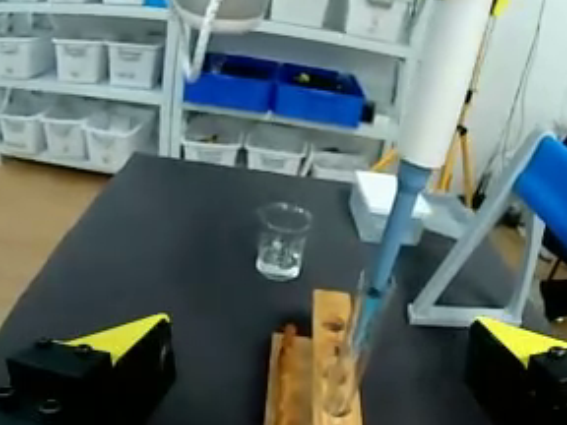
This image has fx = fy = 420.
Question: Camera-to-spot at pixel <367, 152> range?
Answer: 2.40 m

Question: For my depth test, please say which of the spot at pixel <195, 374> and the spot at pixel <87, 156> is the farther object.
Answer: The spot at pixel <87, 156>

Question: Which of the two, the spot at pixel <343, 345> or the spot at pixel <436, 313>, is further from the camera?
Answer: The spot at pixel <436, 313>

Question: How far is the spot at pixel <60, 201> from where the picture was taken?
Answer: 1.93 m

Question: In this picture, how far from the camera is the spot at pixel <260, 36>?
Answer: 2.28 m

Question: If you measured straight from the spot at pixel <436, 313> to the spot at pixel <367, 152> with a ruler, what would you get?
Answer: 1.99 m

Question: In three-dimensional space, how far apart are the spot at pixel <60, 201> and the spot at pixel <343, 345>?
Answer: 2.07 m

